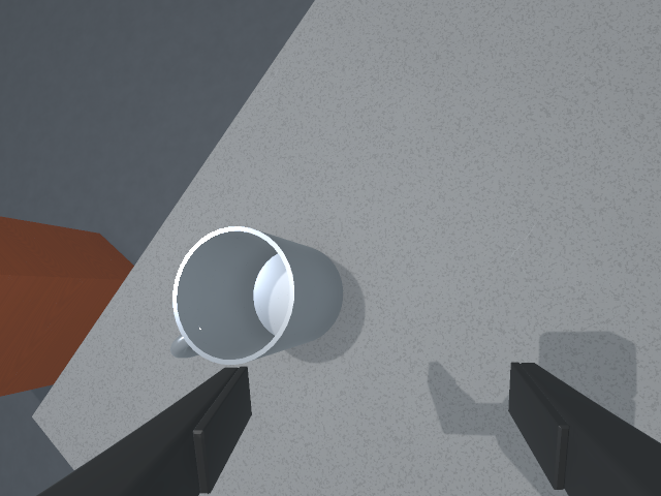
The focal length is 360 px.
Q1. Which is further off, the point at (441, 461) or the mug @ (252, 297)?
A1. the mug @ (252, 297)

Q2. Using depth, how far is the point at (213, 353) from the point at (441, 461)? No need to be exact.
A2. 19 cm

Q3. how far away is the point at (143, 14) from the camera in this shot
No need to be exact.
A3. 178 cm

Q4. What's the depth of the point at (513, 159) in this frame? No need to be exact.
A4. 27 cm

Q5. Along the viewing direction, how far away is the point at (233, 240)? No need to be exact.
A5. 26 cm

